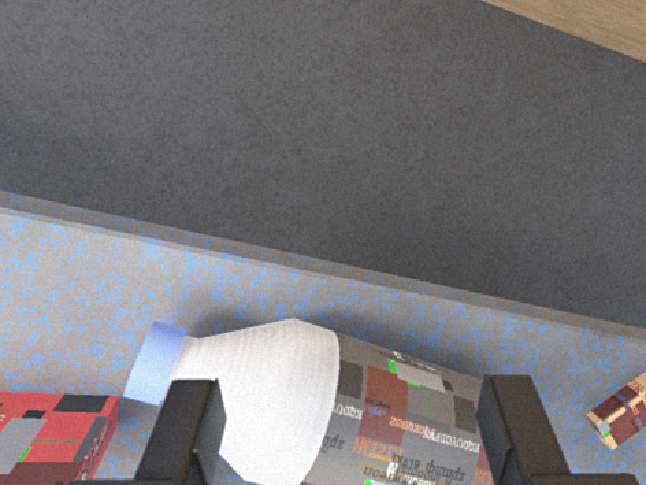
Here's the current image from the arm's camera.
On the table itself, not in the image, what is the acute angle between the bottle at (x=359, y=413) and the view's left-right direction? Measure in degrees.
~23°.
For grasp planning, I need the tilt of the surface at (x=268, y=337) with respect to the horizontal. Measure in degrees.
~82°.
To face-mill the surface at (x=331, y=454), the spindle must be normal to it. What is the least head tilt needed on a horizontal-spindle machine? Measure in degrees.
~86°.
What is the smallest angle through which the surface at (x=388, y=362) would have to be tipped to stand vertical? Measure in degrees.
~9°.
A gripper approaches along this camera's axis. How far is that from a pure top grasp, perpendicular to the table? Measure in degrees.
~16°.
